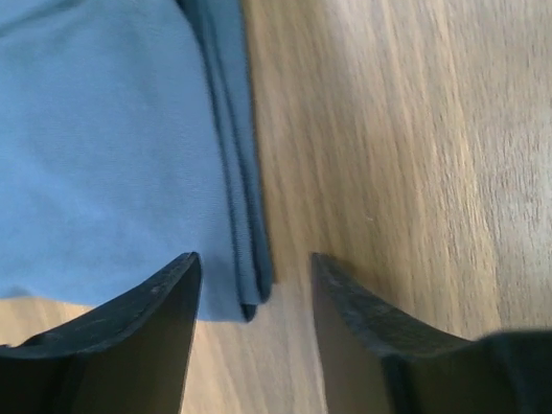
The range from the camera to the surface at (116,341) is 0.072 meters.
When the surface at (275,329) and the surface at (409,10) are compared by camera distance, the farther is the surface at (275,329).
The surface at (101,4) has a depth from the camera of 0.154 meters.
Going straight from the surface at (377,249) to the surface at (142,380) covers 0.088 meters.
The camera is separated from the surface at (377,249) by 0.142 meters.
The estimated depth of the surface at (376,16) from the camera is 0.125 meters.
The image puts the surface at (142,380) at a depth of 0.084 meters.
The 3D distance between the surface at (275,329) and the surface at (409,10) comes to 0.121 meters.
